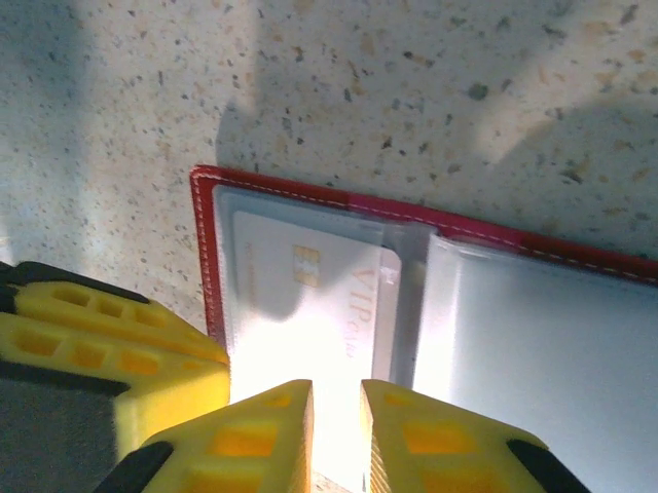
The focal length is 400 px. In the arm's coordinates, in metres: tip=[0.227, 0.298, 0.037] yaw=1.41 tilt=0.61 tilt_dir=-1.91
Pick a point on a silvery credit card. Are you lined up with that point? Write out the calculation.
Silvery credit card: at (309, 298)
Going straight down, the gripper lands at: (378, 356)
Error right in the image ≈ -0.022 m
Error up in the image ≈ 0.012 m
Image right, in the arm's axes = (cos(yaw), sin(yaw)) = (cos(1.41), sin(1.41)) = (0.160, 0.987)
Image up, in the arm's axes = (-sin(yaw), cos(yaw)) = (-0.987, 0.160)
Move = error right × image right + error up × image up = -0.022 × (0.160, 0.987) + 0.012 × (-0.987, 0.160) = (-0.015, -0.020) m
New position = tip + move = (0.227, 0.298) + (-0.015, -0.020) = (0.212, 0.278) m
Length of the move = √((-0.015)² + (-0.020)²) = 0.025 m
Lined up (within 0.02 m)? 0.025 ≥ 0.02, so no
